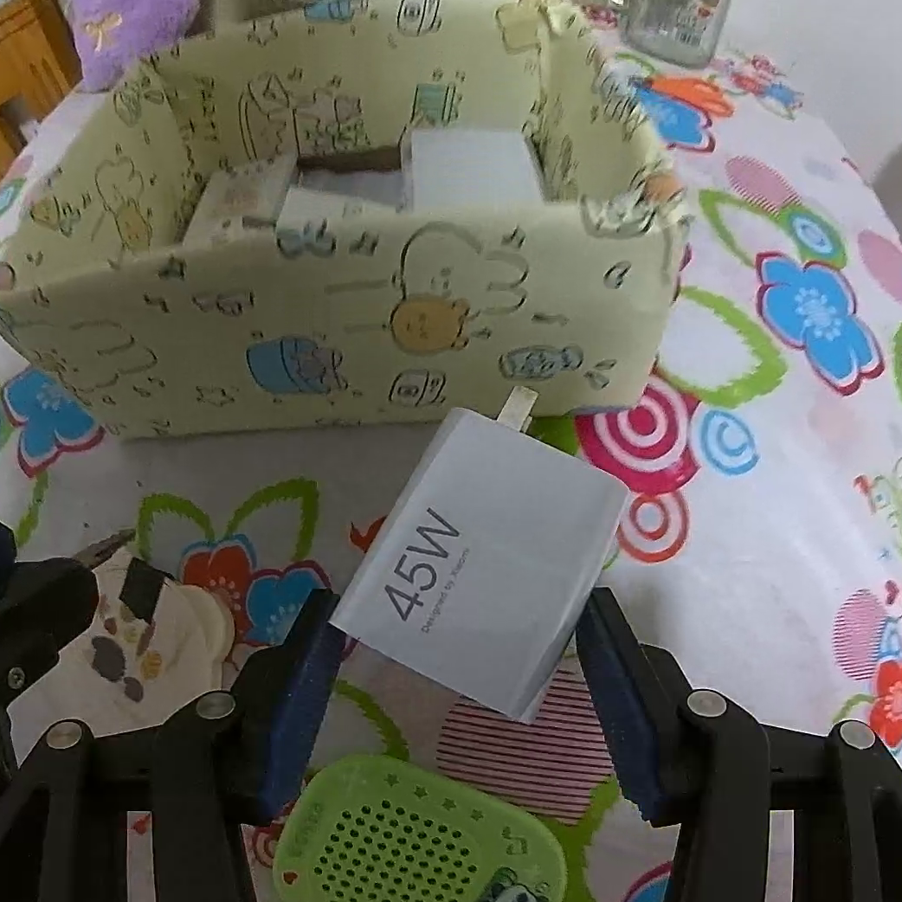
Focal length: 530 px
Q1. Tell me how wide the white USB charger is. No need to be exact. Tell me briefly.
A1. Something like 4 cm.

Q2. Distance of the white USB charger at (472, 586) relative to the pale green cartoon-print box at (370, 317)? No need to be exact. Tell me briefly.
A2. It comes to 7 cm.

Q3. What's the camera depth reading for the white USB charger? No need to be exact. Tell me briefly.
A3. It's 10 cm away.

